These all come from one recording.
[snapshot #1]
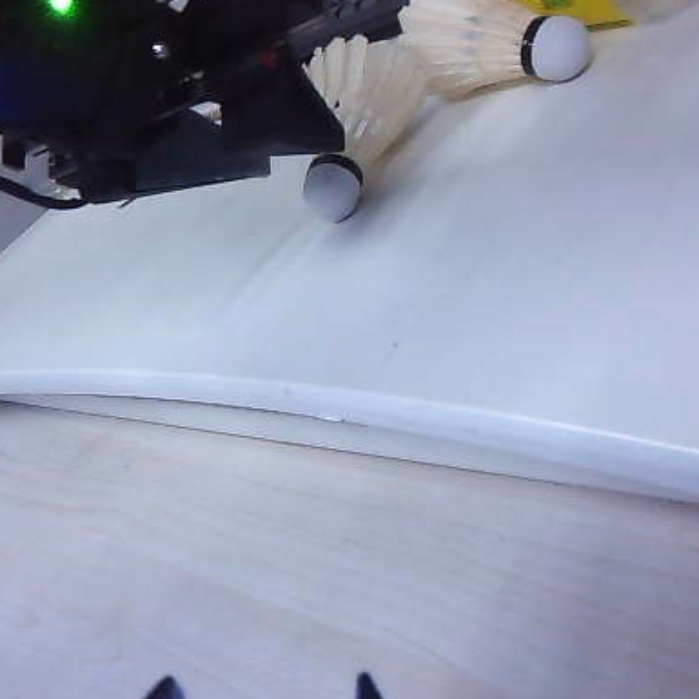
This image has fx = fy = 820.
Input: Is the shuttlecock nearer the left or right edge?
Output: right
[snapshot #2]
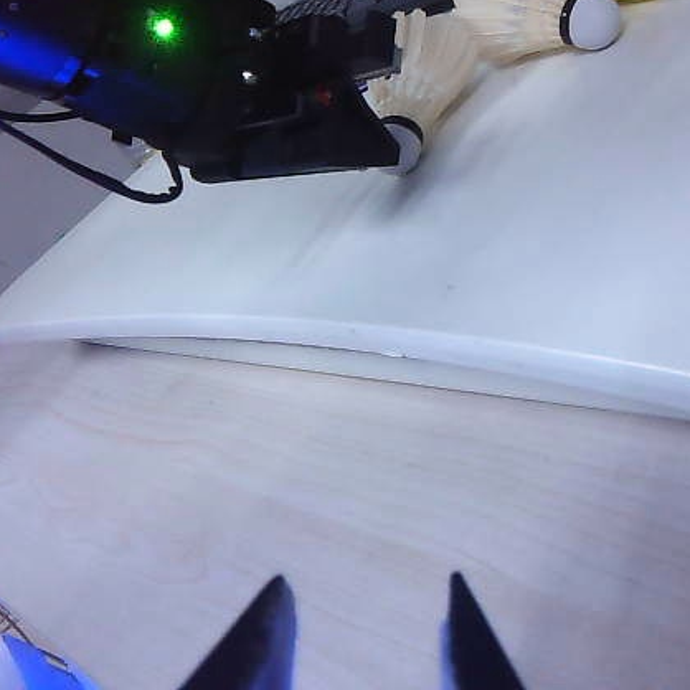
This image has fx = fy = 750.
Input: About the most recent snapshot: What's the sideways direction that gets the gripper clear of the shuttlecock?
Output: left
